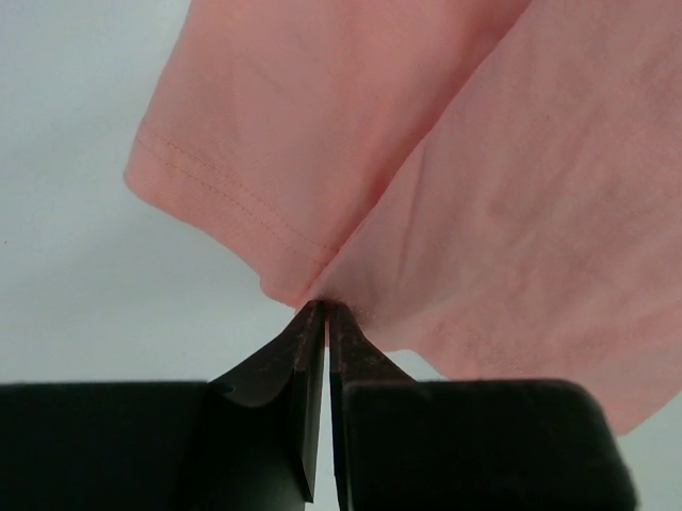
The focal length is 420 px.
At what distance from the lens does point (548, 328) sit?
0.492 ft

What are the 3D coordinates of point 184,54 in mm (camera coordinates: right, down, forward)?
(-51, -67, 133)

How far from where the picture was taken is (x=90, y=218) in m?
0.181

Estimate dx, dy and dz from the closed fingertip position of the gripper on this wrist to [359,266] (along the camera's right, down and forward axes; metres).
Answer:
(0.011, -0.014, -0.004)

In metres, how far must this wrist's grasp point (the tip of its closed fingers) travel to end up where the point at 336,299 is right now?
0.004

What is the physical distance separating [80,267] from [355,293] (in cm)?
13.8

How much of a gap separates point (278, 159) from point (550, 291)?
10.5 centimetres

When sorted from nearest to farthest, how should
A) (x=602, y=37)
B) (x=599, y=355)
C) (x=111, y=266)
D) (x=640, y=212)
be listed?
(x=602, y=37)
(x=640, y=212)
(x=599, y=355)
(x=111, y=266)

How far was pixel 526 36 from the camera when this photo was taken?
4.18 inches

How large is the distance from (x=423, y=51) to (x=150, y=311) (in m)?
0.170

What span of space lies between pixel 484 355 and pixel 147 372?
18.0cm

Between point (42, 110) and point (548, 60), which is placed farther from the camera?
point (42, 110)

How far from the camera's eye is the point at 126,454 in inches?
1.84

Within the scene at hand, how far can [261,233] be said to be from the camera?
158 mm

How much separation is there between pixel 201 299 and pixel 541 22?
0.551ft

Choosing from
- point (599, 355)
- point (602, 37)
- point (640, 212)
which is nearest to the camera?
point (602, 37)

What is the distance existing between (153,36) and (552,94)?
12.5cm

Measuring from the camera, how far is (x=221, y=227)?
0.162 meters

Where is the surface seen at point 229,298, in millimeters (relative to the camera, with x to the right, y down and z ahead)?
(-53, 17, 193)

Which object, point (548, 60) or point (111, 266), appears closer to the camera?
point (548, 60)

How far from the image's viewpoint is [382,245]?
5.53 inches

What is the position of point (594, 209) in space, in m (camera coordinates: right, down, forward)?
(0.077, -0.016, 0.128)

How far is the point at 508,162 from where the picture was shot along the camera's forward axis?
0.123 metres

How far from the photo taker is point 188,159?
14.9cm

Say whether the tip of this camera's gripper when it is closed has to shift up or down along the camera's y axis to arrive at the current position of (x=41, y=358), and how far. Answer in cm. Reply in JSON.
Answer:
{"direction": "down", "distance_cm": 4.0}

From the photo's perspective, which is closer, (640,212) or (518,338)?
(640,212)

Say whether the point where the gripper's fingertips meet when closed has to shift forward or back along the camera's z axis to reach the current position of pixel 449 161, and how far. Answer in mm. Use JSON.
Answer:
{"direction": "back", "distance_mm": 24}
